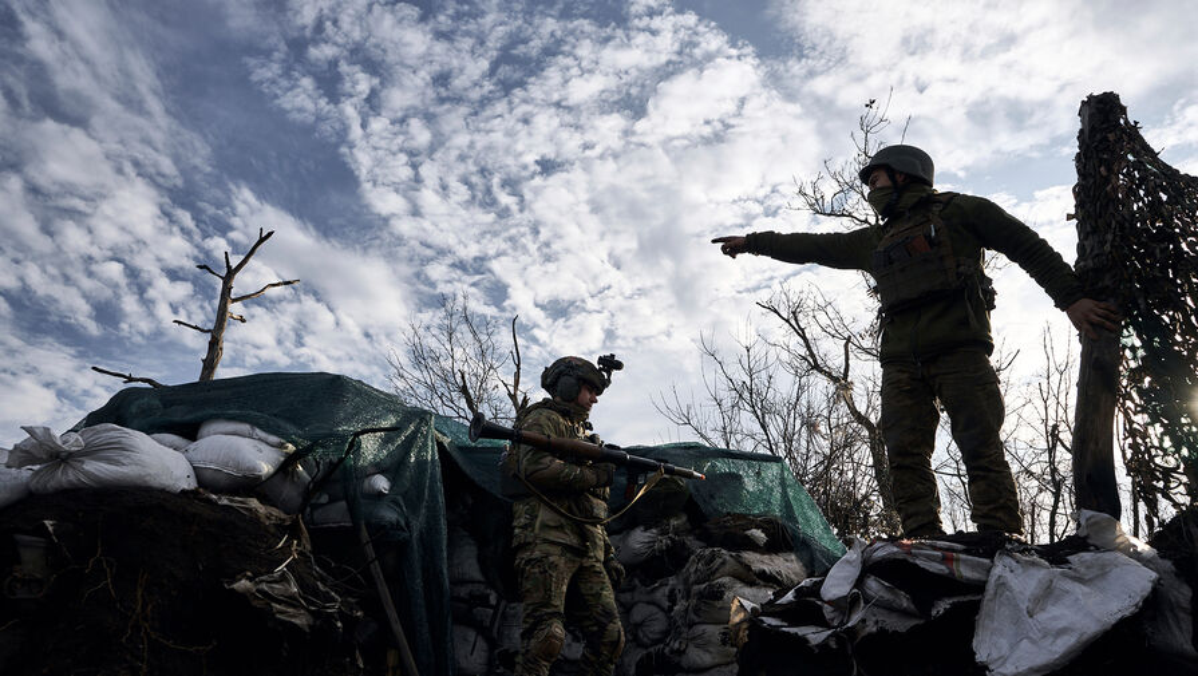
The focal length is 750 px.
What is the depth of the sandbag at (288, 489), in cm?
407.0
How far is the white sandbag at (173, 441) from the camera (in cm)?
410.5
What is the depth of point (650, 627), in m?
5.035
